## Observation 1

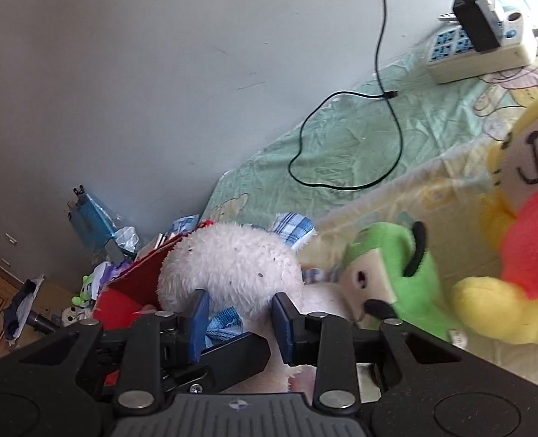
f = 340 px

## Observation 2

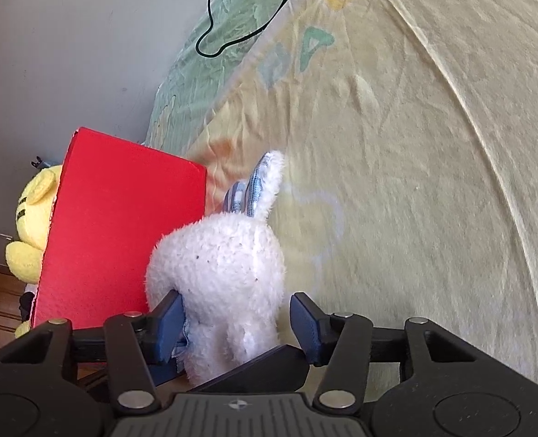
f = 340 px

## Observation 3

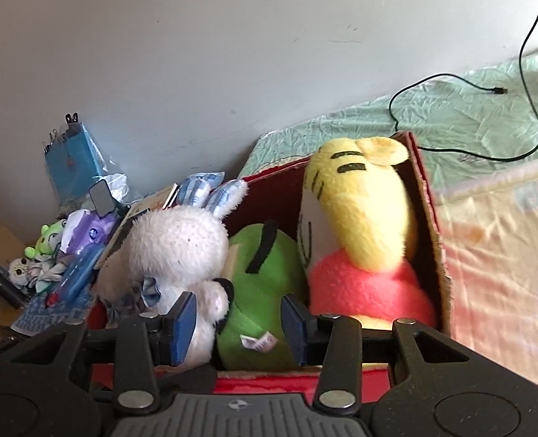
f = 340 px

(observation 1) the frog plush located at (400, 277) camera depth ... 21 cm
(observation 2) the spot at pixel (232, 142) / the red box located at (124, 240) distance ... 12 cm
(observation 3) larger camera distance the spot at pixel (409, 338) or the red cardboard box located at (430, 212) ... the red cardboard box located at (430, 212)
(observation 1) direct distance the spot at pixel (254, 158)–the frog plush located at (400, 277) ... 59 cm
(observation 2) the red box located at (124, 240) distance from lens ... 25 cm
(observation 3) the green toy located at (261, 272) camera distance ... 23 cm
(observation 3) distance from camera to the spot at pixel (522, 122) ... 36 cm
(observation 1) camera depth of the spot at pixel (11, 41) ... 61 cm
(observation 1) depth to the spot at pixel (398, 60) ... 53 cm
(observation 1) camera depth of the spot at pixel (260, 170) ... 69 cm
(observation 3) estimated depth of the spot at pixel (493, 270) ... 26 cm
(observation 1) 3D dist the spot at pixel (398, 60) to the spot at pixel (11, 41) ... 92 cm
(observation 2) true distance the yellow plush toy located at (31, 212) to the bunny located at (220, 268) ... 19 cm
